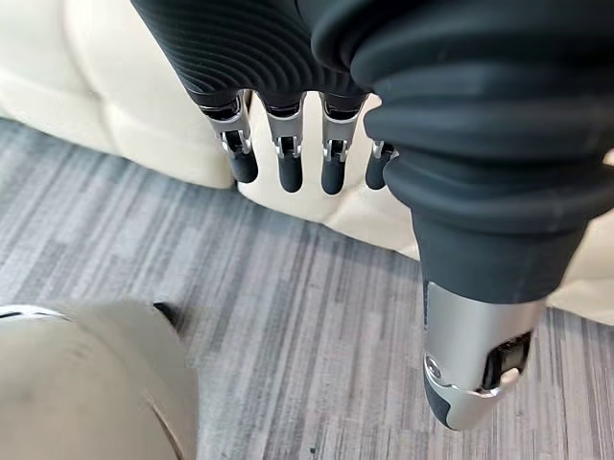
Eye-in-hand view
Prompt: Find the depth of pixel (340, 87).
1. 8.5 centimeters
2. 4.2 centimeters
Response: 1

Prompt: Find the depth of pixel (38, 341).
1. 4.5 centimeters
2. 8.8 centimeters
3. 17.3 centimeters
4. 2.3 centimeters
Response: 3

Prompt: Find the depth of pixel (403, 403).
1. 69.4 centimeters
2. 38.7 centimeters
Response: 1

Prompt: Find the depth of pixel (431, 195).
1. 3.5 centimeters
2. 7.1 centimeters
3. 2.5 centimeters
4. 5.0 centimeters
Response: 4

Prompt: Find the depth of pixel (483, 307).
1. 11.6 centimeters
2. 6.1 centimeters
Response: 2

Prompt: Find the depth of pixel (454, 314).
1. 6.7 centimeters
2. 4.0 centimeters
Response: 1

